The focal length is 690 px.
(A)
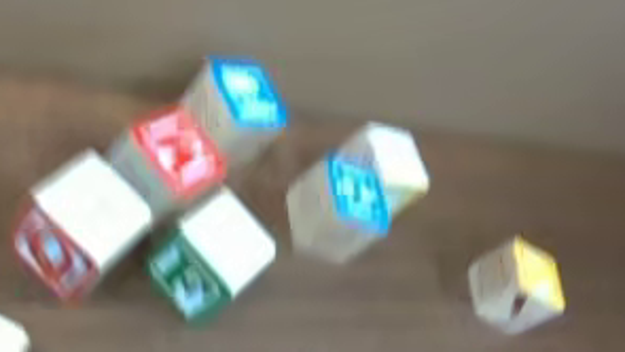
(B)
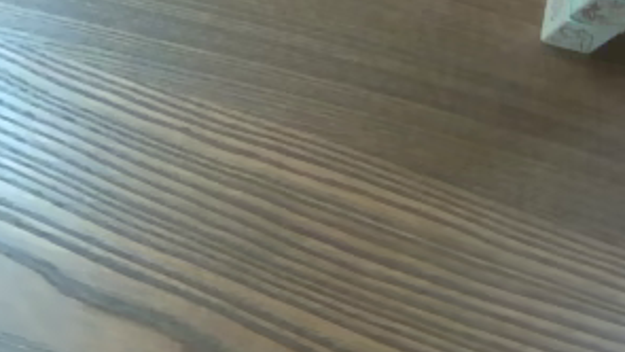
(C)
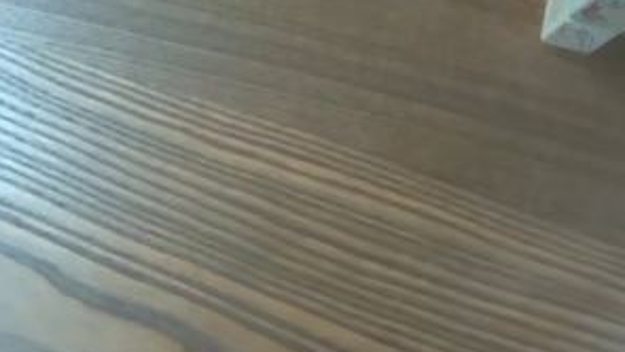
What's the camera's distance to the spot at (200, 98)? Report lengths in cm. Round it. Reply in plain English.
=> The distance from the camera to the spot at (200, 98) is 38 cm.
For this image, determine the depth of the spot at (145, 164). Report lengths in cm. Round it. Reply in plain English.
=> The picture puts the spot at (145, 164) at a depth of 37 cm.
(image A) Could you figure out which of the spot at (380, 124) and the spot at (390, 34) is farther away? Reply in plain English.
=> Between the spot at (380, 124) and the spot at (390, 34), the greater distance from the camera belongs to the spot at (380, 124).
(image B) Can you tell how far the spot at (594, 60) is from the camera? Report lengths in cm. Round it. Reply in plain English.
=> The spot at (594, 60) sits 42 cm from the camera.
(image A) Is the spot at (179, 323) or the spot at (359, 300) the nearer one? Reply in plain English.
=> Comparing how far the spot at (179, 323) and the spot at (359, 300) are from the camera, the nearer is the spot at (179, 323).
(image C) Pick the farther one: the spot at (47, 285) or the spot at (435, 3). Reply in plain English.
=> Checking the spot at (47, 285) against the spot at (435, 3), the farther from the camera turns out to be the spot at (435, 3).
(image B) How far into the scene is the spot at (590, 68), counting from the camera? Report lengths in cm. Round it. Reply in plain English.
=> Measured from the camera, the spot at (590, 68) is 41 cm away.
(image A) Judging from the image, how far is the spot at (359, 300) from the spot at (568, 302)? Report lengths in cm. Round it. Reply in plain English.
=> The distance from the spot at (359, 300) to the spot at (568, 302) is 17 cm.
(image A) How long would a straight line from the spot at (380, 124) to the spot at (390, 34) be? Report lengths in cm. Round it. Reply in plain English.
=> The spot at (380, 124) and the spot at (390, 34) are 8 cm apart.
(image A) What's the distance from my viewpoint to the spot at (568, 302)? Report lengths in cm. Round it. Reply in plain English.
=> From where the picture was taken, the spot at (568, 302) is about 42 cm away.
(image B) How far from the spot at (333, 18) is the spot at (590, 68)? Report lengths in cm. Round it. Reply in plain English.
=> Going straight from the spot at (590, 68) to the spot at (333, 18) covers 15 cm.
